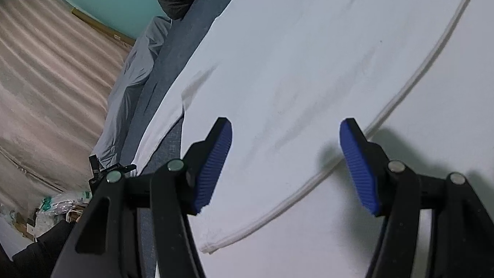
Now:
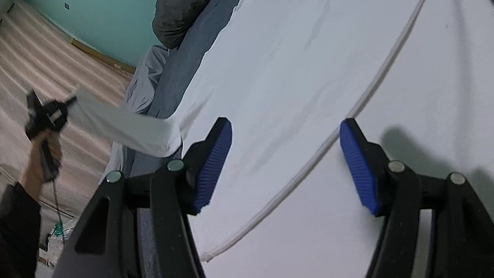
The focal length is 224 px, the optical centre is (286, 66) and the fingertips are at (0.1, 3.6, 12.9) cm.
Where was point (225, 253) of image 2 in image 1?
[232, 245]
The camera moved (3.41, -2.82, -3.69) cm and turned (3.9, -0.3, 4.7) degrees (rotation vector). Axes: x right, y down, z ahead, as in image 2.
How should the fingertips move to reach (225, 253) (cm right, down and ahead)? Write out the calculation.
In image 1: (232, 245)
Lens distortion: too large to triangulate
Depth ≈ 18.2 cm
Right of the camera ≈ -7.0 cm
Down from the camera ≈ 21.3 cm
Offset = (right, down, depth) − fingertips = (-7.0, 21.3, 18.2) − (0.1, 3.6, 12.9) = (-7.1, 17.7, 5.3) cm
Would the fingertips close on that exact spot? no
